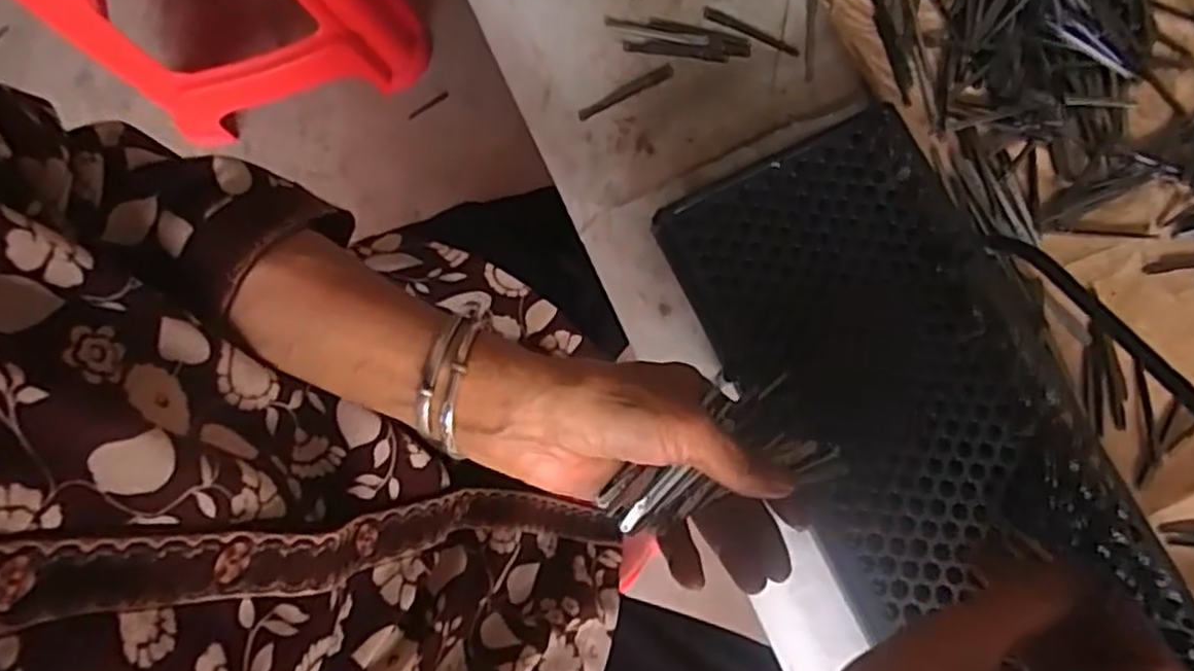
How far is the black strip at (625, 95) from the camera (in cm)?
47.4
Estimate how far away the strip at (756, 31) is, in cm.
48.7
